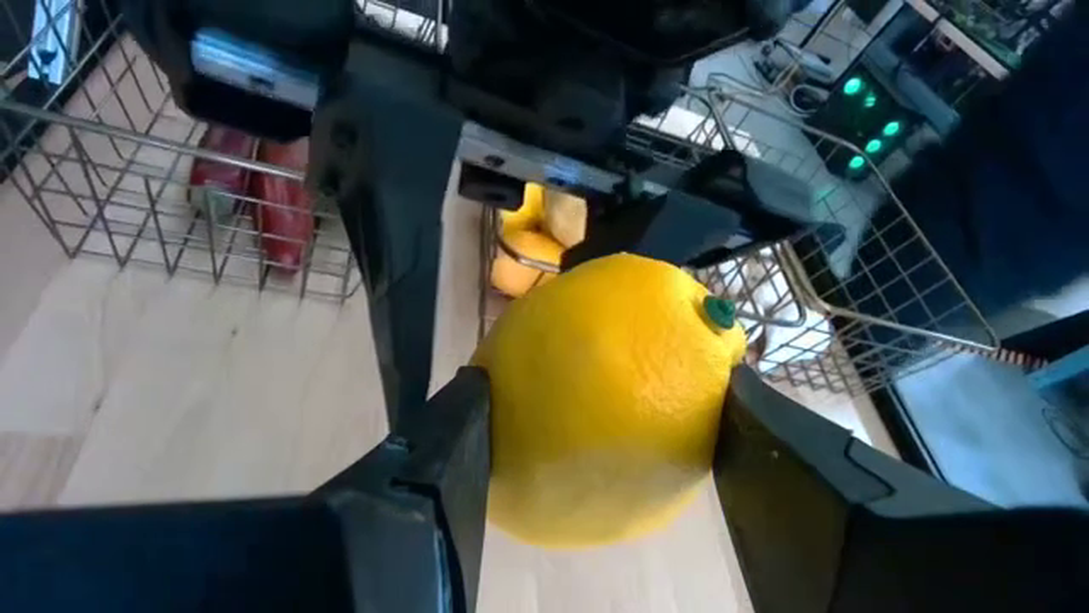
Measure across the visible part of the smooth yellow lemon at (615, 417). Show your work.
Real size ≈ 5.3 cm
Edges: (600, 258), (628, 539)
Size in the image = √((628 − 600)² + (539 − 258)²) = 282 px
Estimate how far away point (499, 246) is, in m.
0.402
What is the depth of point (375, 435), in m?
0.323
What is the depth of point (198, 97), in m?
0.134
